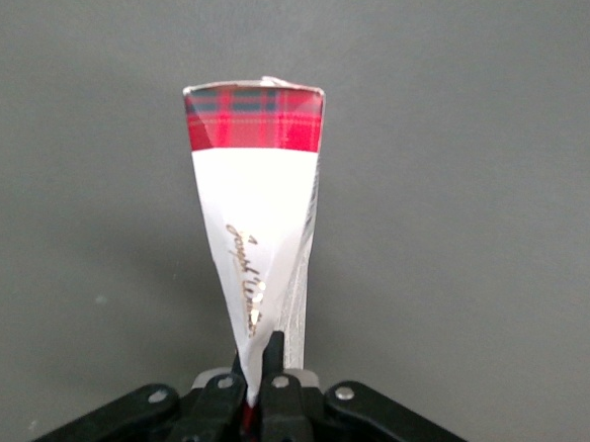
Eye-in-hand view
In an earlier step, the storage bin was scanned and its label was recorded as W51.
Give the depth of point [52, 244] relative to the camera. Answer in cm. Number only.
26.0

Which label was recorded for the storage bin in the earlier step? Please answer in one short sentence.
The recorded storage bin label was W51.

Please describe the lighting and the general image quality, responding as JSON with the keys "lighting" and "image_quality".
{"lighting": "dim to moderate, with soft shadows", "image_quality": "slightly soft and grainy"}

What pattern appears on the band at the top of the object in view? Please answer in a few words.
A red tartan plaid

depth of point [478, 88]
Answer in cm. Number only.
25.6

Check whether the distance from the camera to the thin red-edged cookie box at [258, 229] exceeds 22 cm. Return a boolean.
False

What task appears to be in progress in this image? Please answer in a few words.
Grasping and holding a package

